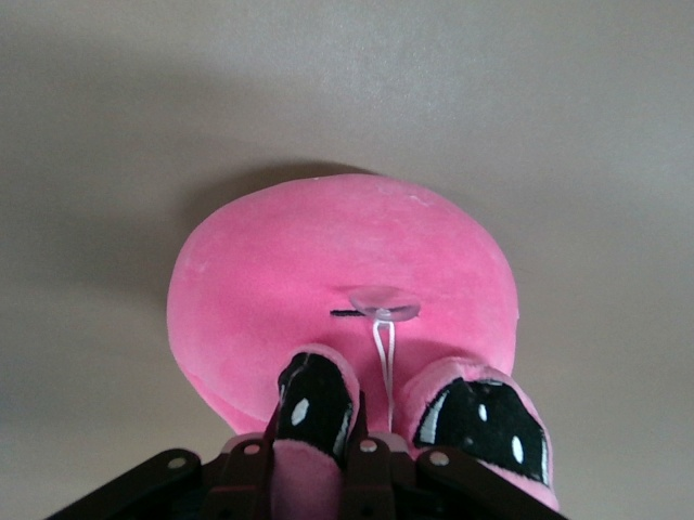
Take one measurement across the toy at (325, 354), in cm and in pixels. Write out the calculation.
Actual span ~ 18.1 cm
Endpoints: (183, 370), (514, 334)
Span in pixels = sqrt((514 - 183)**2 + (370 - 334)**2) = 333 px
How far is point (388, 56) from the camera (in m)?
0.24
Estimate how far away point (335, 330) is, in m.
0.19
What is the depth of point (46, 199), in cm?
23.4
